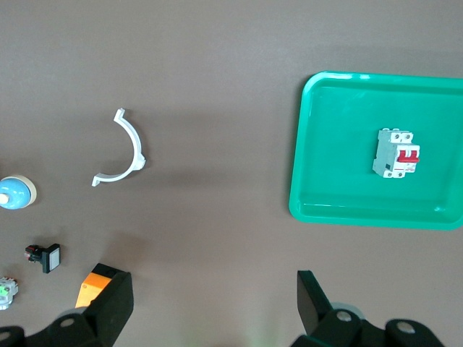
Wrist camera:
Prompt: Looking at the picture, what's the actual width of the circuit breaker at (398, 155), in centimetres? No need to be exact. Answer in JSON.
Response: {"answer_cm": 7}

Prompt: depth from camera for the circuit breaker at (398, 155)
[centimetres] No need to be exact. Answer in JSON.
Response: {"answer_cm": 43}

